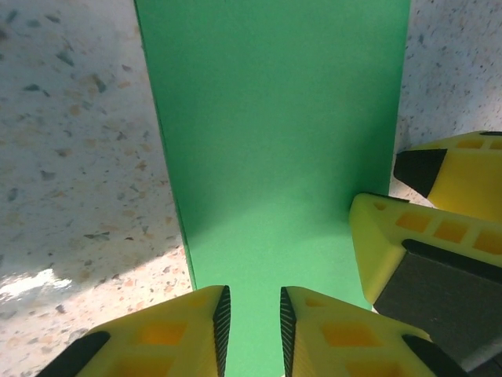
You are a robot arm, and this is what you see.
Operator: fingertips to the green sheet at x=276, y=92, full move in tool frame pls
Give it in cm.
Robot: right: 0.7 centimetres, up: 5.4 centimetres, forward: 4.1 centimetres
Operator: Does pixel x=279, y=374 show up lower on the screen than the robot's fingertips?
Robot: yes
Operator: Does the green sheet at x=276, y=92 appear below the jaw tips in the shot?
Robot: no
